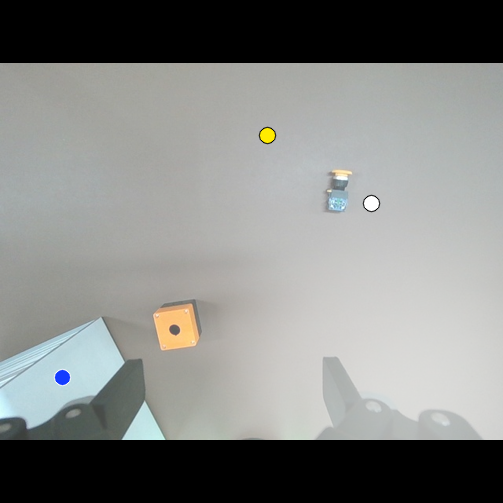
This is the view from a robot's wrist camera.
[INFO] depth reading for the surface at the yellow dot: 23.2 inches
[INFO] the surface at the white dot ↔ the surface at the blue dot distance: 24.7 inches
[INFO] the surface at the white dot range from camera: 23.7 inches
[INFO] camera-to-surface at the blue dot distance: 19.0 inches
